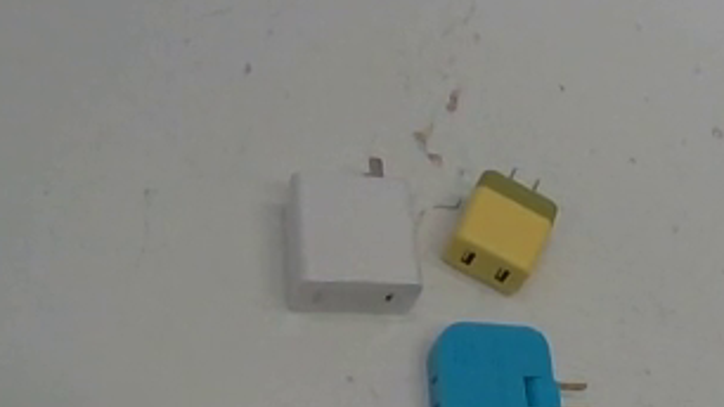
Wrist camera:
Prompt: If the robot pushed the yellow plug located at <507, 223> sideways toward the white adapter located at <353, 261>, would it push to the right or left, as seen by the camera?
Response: left

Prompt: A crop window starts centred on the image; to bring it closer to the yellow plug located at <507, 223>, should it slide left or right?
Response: right

